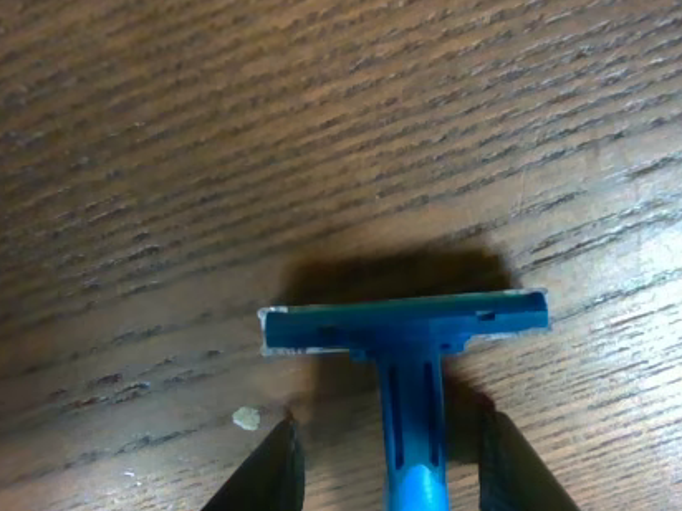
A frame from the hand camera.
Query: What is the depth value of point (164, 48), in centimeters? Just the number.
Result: 7.4
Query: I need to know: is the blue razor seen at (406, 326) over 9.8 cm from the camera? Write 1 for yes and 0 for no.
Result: 0
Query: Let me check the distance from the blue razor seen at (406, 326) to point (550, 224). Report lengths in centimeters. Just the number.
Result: 2.8
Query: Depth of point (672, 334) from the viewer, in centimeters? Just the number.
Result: 8.9
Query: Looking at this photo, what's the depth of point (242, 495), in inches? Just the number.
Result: 2.7
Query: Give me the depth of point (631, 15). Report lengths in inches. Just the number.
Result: 2.8
